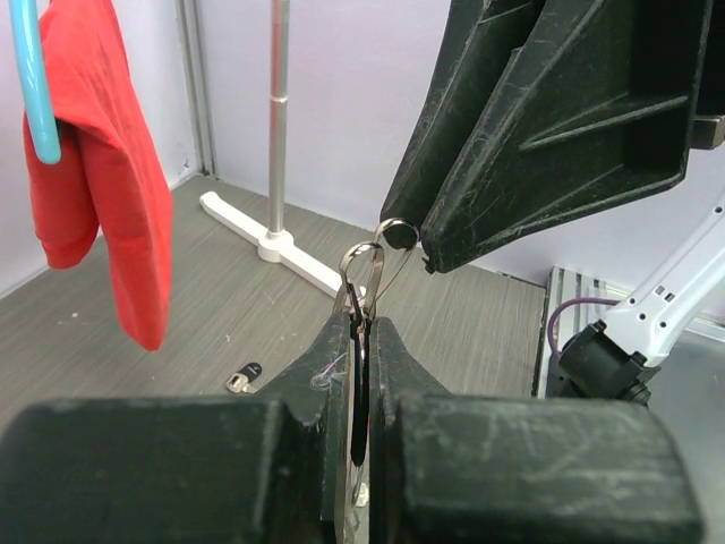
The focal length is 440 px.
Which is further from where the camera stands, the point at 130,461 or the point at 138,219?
the point at 138,219

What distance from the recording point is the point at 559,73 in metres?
0.10

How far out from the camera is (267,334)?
1.981 ft

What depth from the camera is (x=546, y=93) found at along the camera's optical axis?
107 millimetres

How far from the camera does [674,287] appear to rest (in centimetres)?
41.8

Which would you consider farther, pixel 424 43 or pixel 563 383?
pixel 424 43

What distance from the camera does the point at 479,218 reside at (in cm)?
11.1

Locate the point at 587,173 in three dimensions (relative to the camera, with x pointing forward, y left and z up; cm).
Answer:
(12.6, -6.4, 2.9)

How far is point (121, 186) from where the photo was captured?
29.4 centimetres

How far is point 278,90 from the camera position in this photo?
0.56m

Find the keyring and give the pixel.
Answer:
(363,278)

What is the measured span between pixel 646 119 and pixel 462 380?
0.50m

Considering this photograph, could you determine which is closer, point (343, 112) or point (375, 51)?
point (375, 51)

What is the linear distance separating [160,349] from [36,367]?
0.14m

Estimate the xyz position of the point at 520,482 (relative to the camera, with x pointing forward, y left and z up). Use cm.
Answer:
(3.1, -1.1, -1.4)

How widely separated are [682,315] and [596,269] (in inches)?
14.24

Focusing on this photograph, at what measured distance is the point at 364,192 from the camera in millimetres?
847

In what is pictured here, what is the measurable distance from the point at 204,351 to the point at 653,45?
22.01 inches
